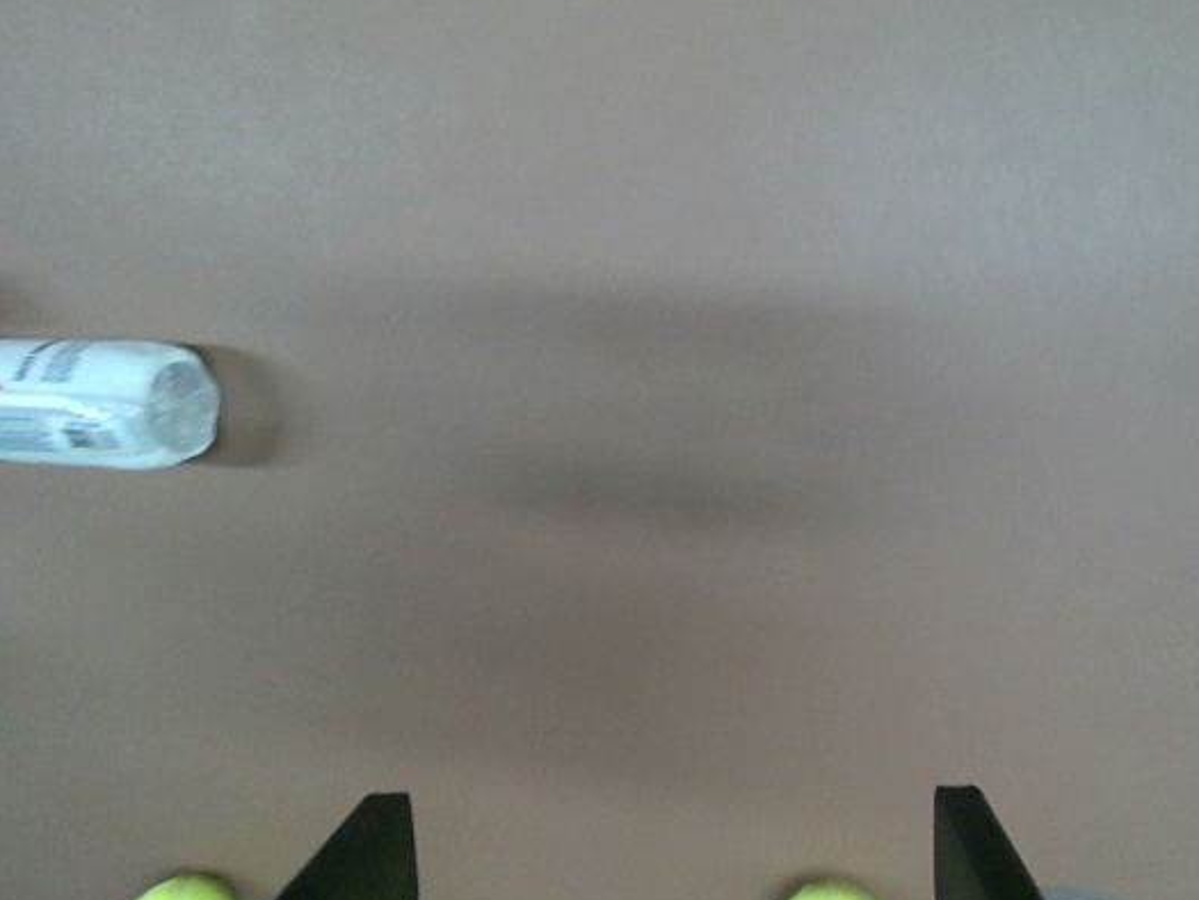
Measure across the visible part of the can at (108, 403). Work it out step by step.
True size ≈ 7.1 cm
Edges: (107, 466), (110, 341)
Size in pixels = √((110 − 107)² + (466 − 341)²) = 125 px
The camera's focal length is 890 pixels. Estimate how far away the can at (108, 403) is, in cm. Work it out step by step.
Distance = focal length × true size / size in pixels = 890 × 7.1 / 125 = 50.6 cm
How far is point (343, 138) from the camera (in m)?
0.48
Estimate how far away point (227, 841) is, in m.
0.63
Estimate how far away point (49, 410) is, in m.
0.47
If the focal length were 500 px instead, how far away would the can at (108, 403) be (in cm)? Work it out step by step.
Distance = focal length × true size / size in pixels = 500 × 7.1 / 125 = 28.4 cm
